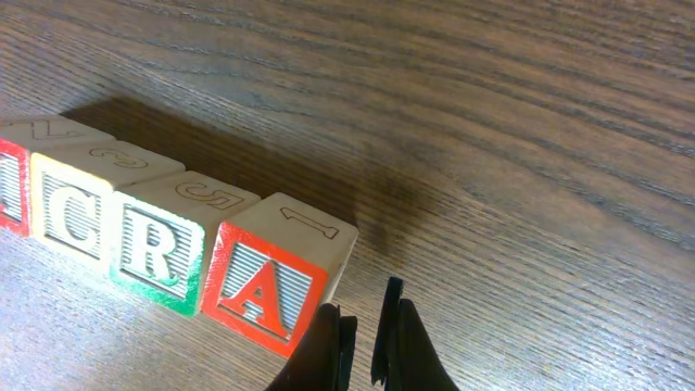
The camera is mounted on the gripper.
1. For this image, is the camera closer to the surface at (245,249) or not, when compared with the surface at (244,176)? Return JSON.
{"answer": true}
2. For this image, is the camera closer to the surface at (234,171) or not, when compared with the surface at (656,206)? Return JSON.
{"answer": false}
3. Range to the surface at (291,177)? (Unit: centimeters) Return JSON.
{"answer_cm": 11}
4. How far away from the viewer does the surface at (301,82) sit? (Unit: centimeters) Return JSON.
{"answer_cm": 10}
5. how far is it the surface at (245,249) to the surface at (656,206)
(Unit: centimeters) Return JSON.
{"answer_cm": 10}
